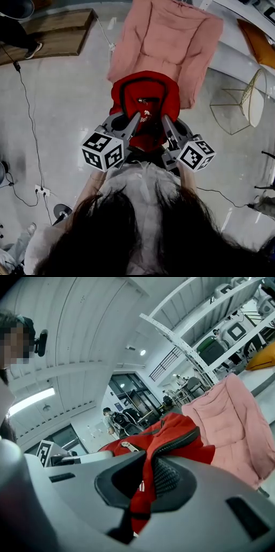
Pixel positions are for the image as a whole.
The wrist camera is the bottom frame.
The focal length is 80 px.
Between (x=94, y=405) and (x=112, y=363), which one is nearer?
(x=112, y=363)

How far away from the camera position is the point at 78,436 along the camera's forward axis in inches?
91.78

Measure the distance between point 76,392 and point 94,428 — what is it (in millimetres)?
1257

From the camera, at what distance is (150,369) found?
20.506ft

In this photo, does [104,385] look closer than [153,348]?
Yes

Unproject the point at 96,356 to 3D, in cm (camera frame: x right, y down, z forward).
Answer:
(-102.5, -138.3, 161.9)

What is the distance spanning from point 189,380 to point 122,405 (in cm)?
309.6

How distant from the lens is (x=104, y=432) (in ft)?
8.490

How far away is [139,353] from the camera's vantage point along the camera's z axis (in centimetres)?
496.1

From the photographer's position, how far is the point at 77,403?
2597mm

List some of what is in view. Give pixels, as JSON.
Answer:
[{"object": "pink chair", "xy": [239, 430]}]

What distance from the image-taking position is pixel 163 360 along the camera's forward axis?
17.152 ft

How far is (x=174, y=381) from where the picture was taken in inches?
212.02

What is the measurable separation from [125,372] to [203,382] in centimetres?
512.4

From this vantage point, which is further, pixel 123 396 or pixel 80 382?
pixel 123 396

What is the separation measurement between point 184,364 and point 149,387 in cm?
303.4

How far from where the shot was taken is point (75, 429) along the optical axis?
2475 millimetres

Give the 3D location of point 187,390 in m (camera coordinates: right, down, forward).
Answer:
(1.669, -0.816, 2.371)
